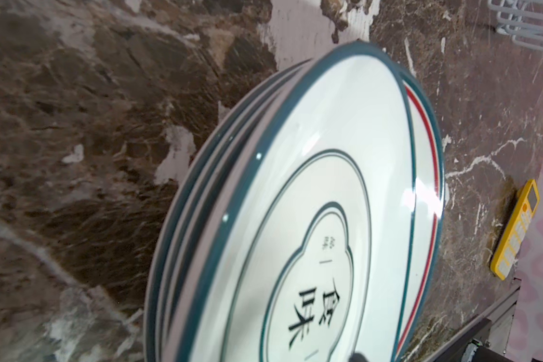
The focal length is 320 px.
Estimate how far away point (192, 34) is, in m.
0.125
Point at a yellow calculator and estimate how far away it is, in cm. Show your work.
Position in the image: (528, 197)
Endpoints: (497, 274), (535, 182)
Apparent span = √((535 - 497)² + (274 - 182)²) = 100 px
Real span ≈ 14.4 cm
Distance = focal length × real span / apparent span = 320 × 14.4 / 100 = 46.1 cm
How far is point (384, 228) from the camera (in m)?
0.200
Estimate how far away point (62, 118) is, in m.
0.103
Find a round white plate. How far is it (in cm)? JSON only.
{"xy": [294, 294], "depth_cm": 12.7}
